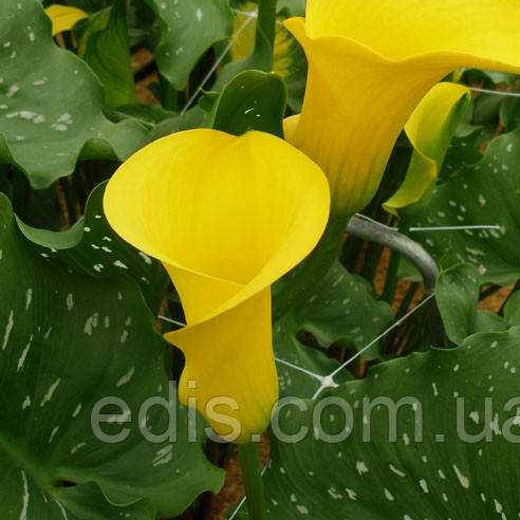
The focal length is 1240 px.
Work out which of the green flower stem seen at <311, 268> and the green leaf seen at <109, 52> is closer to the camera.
The green flower stem
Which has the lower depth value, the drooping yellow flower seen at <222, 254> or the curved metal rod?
The drooping yellow flower
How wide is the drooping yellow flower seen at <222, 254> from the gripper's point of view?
Approx. 0.064 meters
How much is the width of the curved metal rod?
Approx. 0.008 meters
